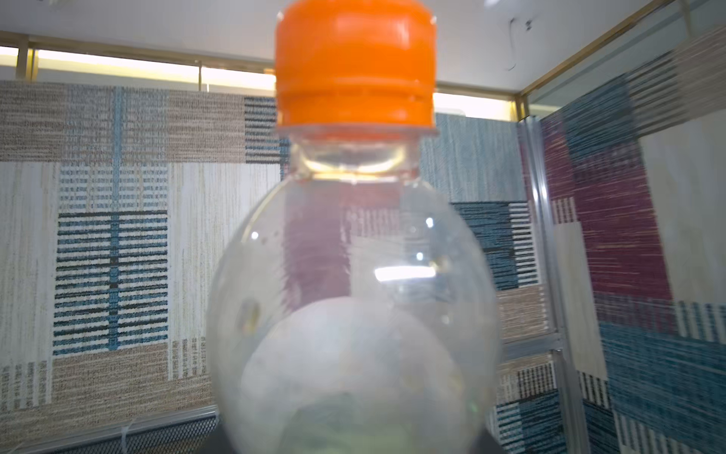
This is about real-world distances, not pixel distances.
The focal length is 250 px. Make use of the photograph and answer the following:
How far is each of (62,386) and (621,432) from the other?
1.083 metres

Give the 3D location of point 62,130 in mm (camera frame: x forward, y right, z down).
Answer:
(429, -486, -141)

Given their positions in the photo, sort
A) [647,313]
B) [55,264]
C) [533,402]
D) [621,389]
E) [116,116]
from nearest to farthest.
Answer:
1. [55,264]
2. [116,116]
3. [647,313]
4. [621,389]
5. [533,402]

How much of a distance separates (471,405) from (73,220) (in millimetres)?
605

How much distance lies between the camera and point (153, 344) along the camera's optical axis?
434mm

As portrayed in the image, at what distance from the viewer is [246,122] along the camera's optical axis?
0.507 m

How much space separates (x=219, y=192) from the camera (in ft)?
1.583

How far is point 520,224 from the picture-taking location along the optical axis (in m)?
0.689

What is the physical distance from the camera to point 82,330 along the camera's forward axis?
410 mm

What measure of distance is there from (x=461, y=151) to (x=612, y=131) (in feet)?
0.988

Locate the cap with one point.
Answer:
[355, 66]

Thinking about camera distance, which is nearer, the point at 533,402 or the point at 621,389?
the point at 621,389

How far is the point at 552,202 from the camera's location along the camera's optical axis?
2.246ft

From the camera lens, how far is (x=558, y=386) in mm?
662

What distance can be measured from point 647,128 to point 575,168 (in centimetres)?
13.9

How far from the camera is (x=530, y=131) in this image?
71.2cm

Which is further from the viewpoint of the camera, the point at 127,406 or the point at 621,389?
the point at 621,389

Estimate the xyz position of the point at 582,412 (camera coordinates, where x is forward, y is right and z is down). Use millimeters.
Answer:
(634, 585, 451)
